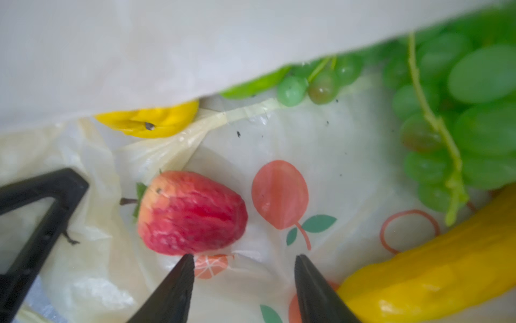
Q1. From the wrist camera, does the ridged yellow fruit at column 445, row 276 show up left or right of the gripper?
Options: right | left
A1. right

